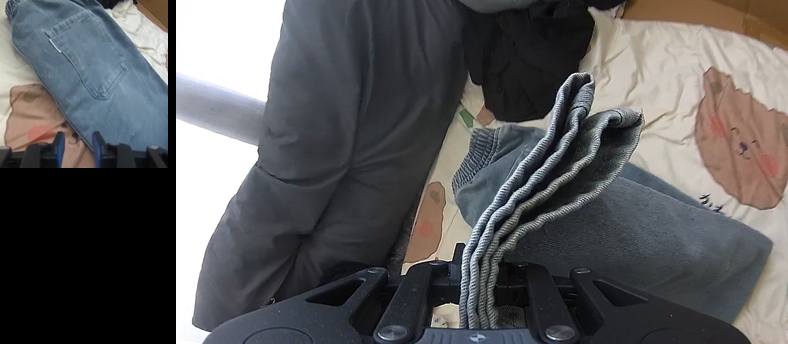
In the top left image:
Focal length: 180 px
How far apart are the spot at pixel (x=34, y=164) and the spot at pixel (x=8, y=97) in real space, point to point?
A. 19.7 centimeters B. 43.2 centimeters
A
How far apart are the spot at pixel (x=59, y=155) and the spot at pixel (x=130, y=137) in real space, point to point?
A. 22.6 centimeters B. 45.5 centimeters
A
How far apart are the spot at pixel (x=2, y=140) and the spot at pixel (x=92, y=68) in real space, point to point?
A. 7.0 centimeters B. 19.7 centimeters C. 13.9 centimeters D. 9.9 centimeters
B
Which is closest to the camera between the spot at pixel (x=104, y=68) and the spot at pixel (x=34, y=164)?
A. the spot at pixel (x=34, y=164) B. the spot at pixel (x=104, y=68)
A
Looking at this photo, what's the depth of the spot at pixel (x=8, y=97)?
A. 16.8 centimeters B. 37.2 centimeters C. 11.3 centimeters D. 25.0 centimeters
D
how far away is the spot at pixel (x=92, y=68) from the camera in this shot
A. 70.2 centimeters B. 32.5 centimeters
B
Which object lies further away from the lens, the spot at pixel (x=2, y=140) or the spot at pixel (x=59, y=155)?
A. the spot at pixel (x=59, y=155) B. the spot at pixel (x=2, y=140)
B
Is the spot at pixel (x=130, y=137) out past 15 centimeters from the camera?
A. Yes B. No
A
